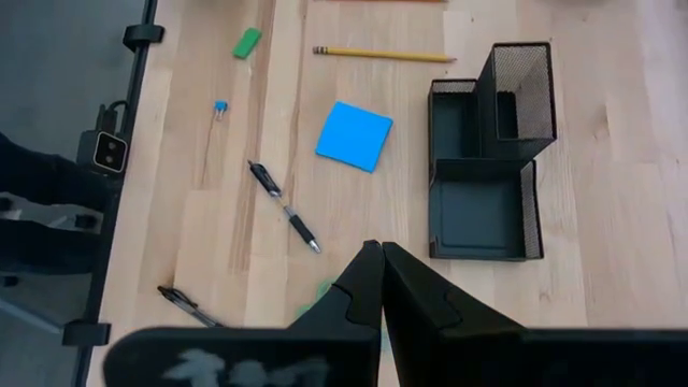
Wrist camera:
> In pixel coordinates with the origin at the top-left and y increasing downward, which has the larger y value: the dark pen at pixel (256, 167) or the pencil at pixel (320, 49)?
the dark pen
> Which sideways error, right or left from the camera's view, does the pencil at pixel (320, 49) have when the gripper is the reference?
left
